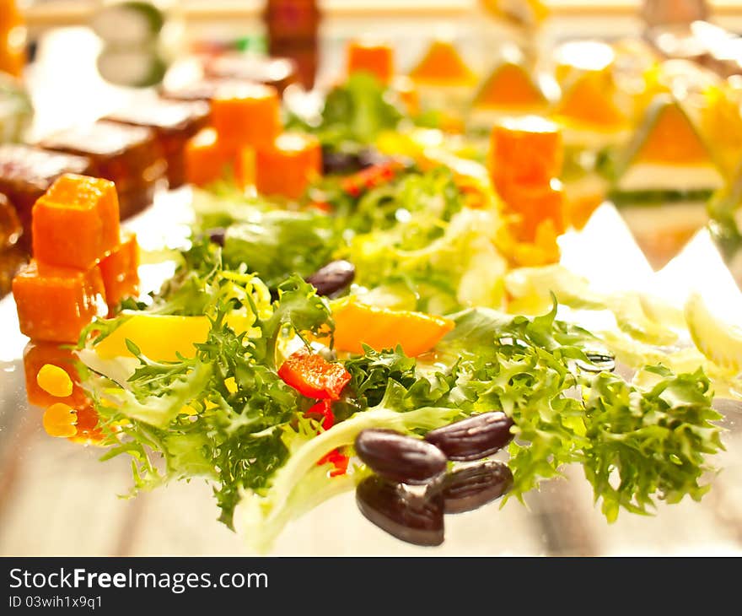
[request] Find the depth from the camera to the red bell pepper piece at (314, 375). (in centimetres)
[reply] 31.9 cm.
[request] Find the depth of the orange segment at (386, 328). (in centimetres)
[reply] 34.1 cm.
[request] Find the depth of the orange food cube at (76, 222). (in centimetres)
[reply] 35.0 cm.
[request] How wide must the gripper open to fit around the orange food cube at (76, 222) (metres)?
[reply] 0.022 m.
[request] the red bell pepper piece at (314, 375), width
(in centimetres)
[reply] 1.0 cm.
